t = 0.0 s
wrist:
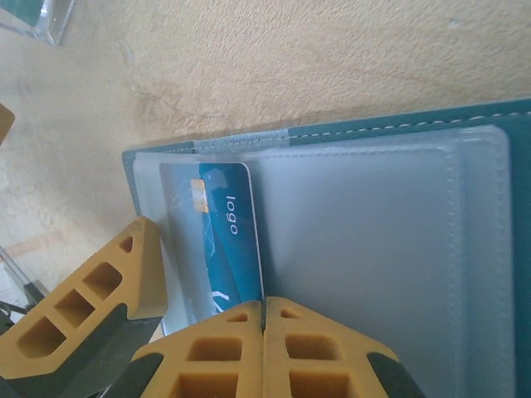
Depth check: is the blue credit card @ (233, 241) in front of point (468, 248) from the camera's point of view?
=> nope
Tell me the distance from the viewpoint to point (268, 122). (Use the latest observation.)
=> 9 cm
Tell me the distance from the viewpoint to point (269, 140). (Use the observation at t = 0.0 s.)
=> 9 cm
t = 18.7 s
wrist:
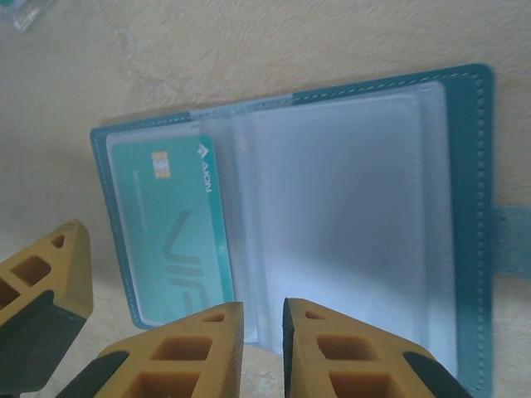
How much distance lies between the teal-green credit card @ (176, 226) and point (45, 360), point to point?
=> 7 cm
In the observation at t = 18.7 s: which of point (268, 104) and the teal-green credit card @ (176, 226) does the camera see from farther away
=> the teal-green credit card @ (176, 226)
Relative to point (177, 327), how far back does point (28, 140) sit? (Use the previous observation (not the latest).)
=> 10 cm
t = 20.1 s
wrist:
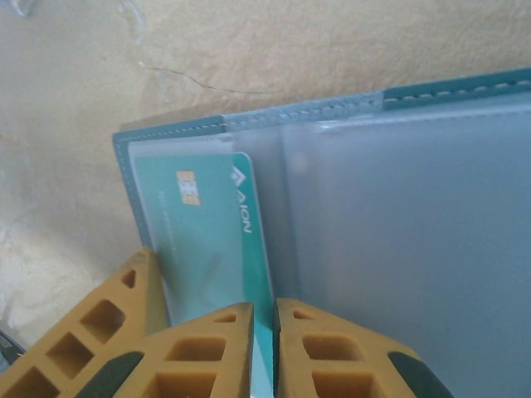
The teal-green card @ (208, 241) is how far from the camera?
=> 10 cm
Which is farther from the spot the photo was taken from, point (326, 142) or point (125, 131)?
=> point (125, 131)
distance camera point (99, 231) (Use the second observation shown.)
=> 17 cm
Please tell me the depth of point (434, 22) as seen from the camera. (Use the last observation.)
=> 6 cm
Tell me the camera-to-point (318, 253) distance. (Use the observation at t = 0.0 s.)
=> 9 cm
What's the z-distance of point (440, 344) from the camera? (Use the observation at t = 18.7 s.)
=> 11 cm
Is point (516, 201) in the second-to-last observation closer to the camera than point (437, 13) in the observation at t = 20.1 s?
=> nope
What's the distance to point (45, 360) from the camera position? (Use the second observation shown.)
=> 13 cm
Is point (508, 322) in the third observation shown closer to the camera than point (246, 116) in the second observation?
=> yep
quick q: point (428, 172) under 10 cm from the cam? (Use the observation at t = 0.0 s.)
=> yep
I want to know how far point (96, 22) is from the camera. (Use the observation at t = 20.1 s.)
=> 12 cm
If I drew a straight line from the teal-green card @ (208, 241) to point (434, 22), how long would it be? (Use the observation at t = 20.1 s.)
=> 8 cm
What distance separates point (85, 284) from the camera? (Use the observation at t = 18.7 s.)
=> 13 cm
